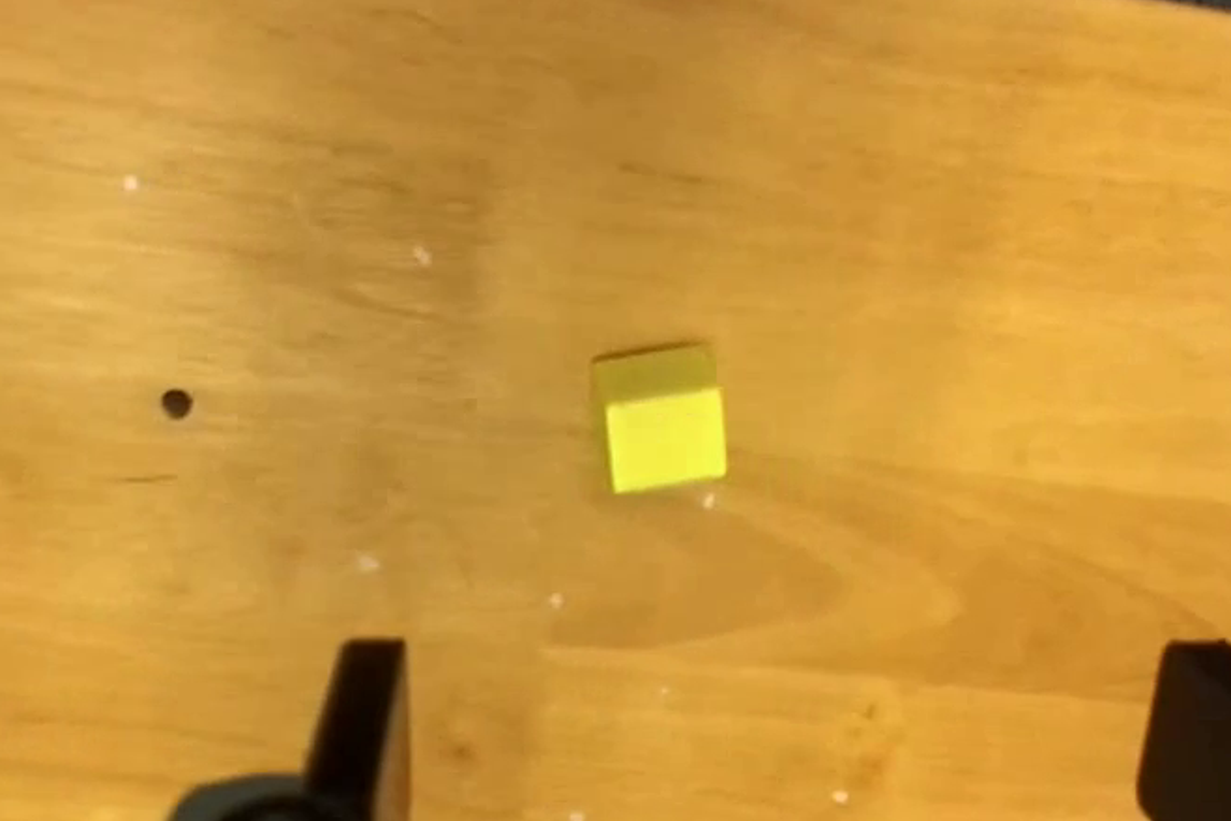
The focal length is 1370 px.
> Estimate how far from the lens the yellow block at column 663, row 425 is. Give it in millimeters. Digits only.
392
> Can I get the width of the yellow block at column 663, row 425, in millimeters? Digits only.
35
